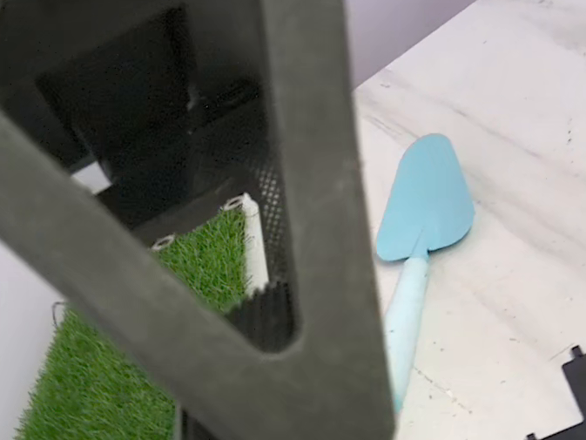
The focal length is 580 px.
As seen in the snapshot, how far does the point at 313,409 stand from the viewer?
6.3 cm

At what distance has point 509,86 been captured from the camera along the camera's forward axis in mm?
459

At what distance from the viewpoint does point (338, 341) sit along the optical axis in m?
0.064

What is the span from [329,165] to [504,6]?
0.523 m

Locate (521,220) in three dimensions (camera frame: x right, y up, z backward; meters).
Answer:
(0.138, -0.002, -0.368)

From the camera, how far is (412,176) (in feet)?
1.416

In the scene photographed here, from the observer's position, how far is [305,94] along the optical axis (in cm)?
6.4

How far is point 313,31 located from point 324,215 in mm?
17

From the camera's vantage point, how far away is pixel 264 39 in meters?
0.064

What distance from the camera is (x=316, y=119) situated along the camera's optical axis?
0.210 feet

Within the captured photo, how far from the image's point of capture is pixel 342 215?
6.5 cm

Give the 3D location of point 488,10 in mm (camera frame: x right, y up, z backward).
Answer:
(166, 164, -547)

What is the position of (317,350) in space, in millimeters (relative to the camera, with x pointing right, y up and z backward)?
(3, -14, -63)

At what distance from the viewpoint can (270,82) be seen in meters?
0.064
